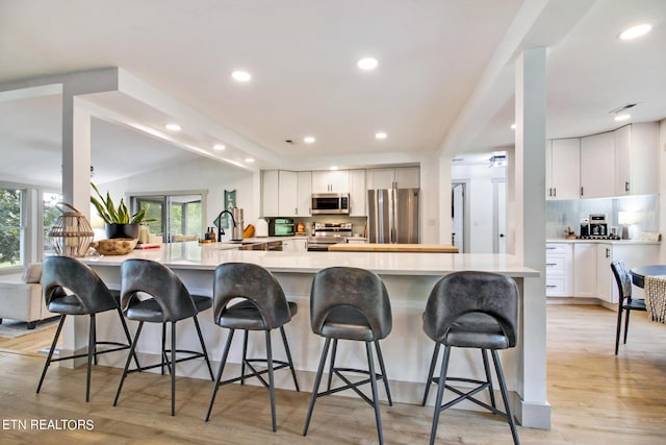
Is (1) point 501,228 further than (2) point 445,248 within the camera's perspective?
Yes

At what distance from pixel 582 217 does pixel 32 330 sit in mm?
7165

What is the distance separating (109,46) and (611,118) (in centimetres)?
496

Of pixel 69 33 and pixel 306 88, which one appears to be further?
pixel 306 88

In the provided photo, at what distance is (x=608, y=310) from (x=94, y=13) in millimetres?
5919

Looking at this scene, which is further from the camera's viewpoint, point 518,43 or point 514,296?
point 518,43

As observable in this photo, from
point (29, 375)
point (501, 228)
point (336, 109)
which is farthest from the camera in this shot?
point (501, 228)

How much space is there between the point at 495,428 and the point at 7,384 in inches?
127

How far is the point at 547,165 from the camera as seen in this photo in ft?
14.4

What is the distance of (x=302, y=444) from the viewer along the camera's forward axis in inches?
61.6

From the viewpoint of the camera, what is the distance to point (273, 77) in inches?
101

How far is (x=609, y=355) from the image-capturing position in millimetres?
2598

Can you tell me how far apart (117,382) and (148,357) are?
0.77ft

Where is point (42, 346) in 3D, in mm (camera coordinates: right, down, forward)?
(-2686, 1144, 2832)

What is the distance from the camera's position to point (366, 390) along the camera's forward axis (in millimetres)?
1959

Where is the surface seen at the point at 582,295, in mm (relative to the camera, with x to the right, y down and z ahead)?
(3397, 993, 4180)

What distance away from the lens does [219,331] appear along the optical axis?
223cm

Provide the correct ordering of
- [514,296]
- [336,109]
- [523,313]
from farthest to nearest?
[336,109] → [523,313] → [514,296]

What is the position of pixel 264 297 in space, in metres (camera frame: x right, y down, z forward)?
(-0.36, 0.40, 1.63)

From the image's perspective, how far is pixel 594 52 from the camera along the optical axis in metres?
2.13

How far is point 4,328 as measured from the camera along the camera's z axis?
335 centimetres

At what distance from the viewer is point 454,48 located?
83.0 inches

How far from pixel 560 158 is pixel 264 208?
4.85 metres
